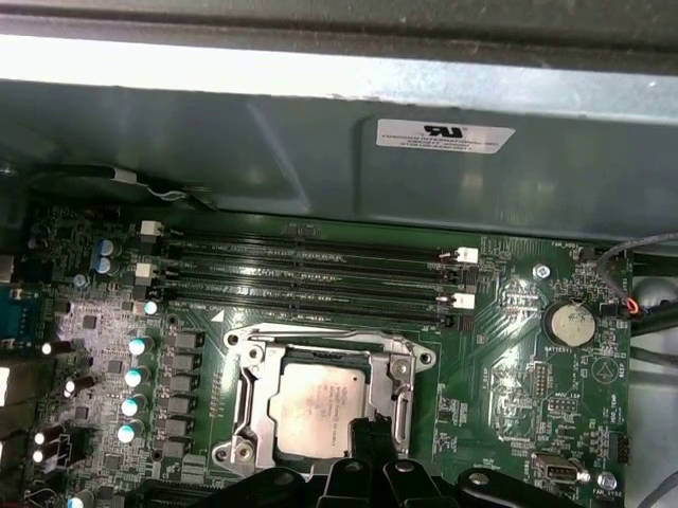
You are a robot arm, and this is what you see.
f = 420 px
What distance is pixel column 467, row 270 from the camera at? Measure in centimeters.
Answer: 19.3
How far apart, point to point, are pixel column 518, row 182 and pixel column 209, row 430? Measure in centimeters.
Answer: 17.6
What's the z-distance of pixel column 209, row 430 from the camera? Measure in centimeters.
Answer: 20.3
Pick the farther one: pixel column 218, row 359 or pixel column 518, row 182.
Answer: pixel column 218, row 359
